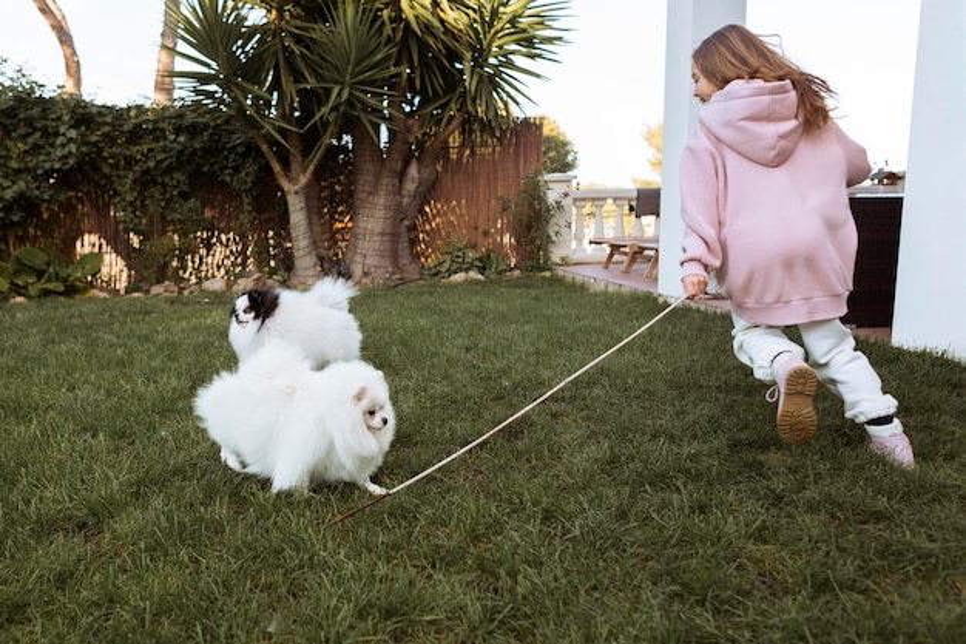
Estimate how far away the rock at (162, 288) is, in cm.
836.7
